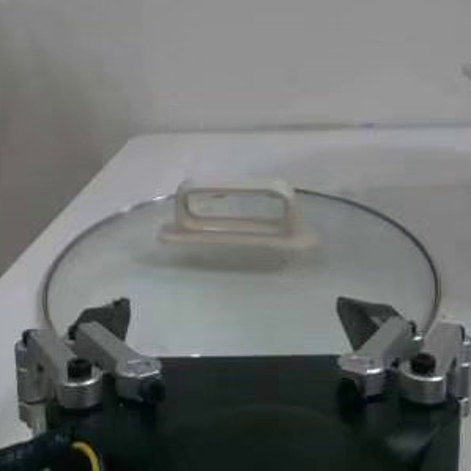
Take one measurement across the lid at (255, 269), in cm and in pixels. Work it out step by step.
Physical span ≈ 28.9 cm
Edges: (49, 269), (433, 269)
Apparent span = 433 - 49 = 384 px
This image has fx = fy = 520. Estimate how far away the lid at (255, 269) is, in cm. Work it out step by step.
Distance = focal length · physical span / apparent span = 520 · 28.9 / 384 = 39.1 cm
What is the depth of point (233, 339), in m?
0.32
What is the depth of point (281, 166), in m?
0.59
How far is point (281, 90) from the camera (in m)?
0.70
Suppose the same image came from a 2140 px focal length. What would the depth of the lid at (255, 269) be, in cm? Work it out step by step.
Distance = focal length · physical span / apparent span = 2140 · 28.9 / 384 = 161.1 cm
